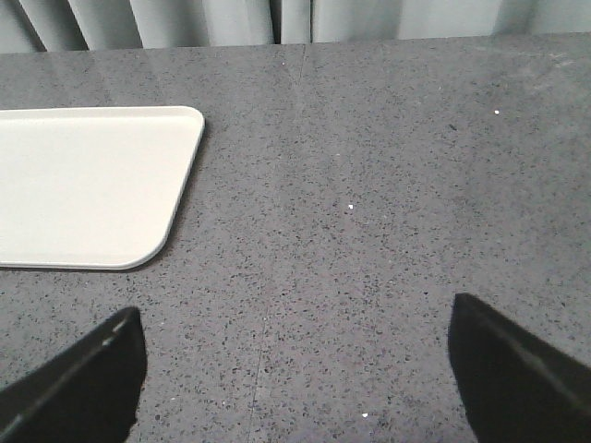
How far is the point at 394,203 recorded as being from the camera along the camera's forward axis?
408 mm

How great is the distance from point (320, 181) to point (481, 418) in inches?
13.56

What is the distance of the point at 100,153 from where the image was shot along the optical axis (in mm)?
490

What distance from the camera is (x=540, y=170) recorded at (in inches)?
16.61

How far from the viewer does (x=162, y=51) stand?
63.8 cm

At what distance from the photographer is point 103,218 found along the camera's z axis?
1.393 ft

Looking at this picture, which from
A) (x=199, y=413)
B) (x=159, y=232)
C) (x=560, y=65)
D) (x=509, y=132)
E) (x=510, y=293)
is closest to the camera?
(x=199, y=413)

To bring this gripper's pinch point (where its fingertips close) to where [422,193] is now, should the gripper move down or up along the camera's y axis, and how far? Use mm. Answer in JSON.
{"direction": "up", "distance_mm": 48}

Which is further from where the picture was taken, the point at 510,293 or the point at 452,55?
the point at 452,55

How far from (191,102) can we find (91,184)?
157 millimetres

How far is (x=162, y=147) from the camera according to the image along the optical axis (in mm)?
489

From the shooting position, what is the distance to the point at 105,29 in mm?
652

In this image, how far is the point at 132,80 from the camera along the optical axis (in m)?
0.59

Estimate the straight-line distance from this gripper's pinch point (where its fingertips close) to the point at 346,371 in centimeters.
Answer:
21.0

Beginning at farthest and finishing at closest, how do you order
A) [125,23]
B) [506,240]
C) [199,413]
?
1. [125,23]
2. [506,240]
3. [199,413]

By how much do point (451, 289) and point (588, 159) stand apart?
206mm

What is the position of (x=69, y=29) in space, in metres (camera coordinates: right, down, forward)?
(-0.323, -0.264, 0.665)

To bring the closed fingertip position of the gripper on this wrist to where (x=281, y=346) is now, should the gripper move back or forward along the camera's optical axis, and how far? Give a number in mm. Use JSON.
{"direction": "forward", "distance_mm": 209}

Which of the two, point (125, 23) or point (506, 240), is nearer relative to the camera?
point (506, 240)

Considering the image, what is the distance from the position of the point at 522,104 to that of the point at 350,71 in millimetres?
197

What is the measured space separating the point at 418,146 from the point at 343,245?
148 mm

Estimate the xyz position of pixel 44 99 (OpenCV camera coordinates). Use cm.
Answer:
(-31.1, -14.0, 57.6)

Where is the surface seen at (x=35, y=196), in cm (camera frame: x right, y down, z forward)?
(-25.4, -1.5, 45.3)

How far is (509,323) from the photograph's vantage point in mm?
98

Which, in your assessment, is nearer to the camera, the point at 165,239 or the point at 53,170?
the point at 165,239

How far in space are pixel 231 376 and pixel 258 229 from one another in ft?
0.43

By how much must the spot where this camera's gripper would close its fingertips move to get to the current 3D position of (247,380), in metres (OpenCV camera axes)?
(-0.033, 0.084, 0.194)
